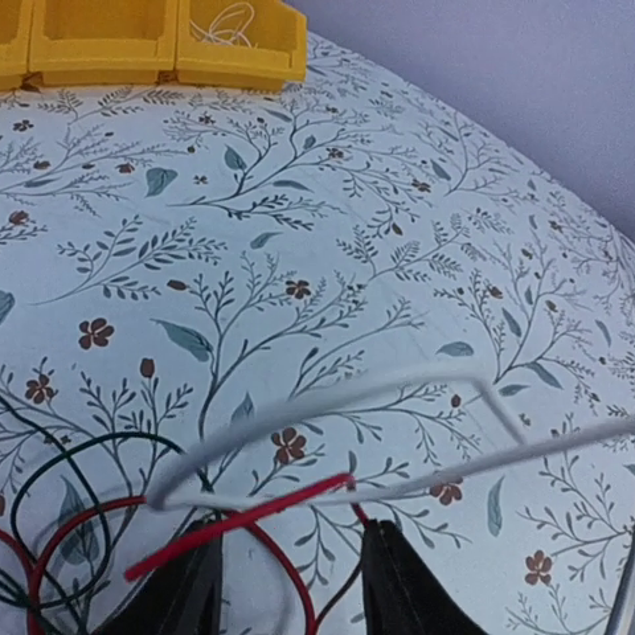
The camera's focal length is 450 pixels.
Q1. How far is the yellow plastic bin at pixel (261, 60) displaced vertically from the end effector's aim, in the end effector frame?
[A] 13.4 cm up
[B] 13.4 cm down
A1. A

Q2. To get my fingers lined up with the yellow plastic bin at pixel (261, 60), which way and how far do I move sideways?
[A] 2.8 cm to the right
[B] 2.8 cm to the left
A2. B

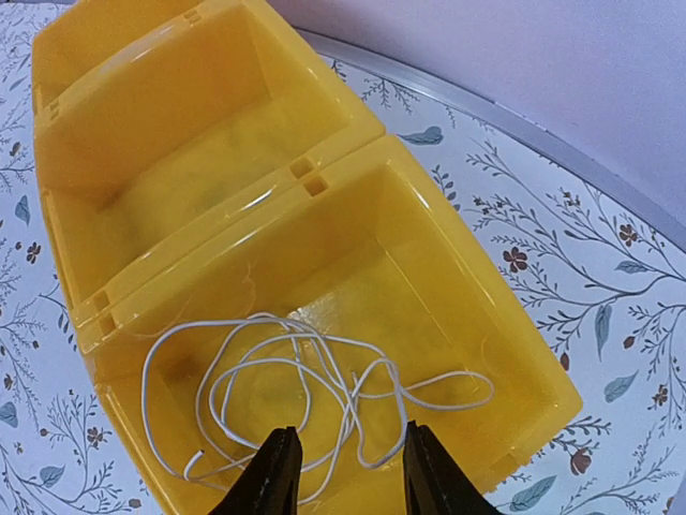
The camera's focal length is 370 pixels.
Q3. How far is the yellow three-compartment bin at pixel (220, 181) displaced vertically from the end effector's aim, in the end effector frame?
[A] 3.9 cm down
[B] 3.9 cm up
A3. B

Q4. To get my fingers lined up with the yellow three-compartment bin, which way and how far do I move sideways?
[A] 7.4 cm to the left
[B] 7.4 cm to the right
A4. A

